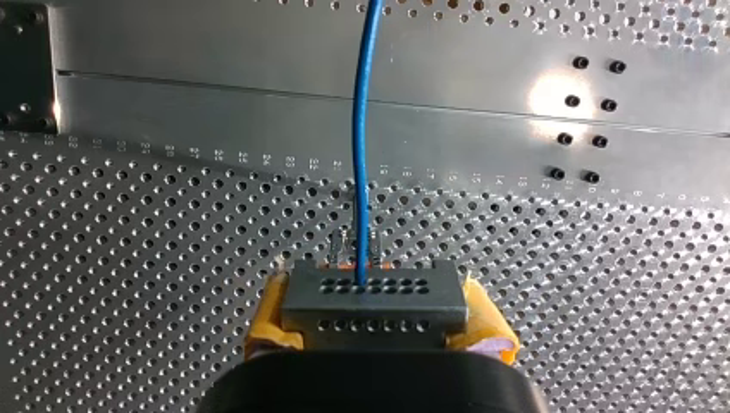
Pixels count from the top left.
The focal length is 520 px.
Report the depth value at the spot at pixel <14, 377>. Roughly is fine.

50 centimetres

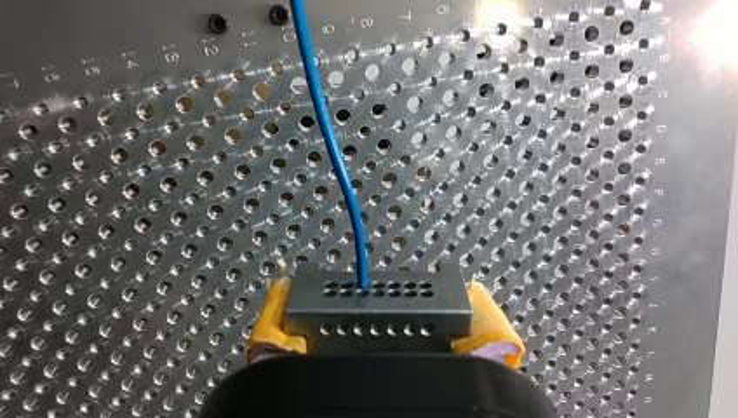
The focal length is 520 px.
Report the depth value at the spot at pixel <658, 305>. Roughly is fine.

35 centimetres

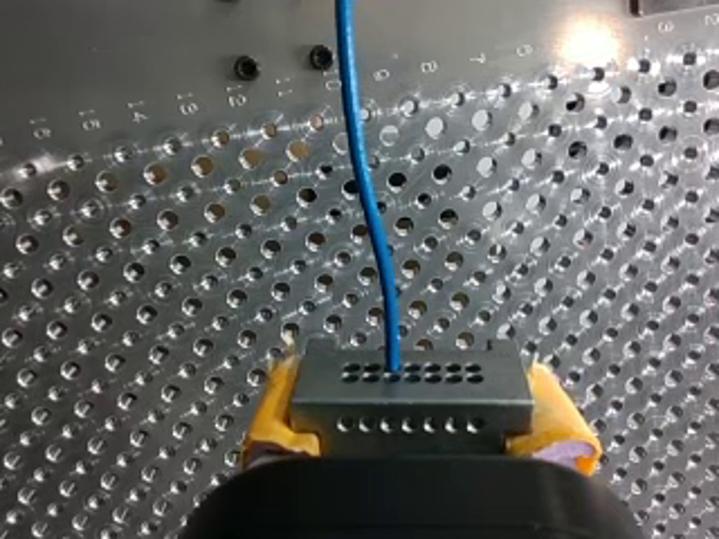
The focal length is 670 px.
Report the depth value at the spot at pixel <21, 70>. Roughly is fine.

28 centimetres

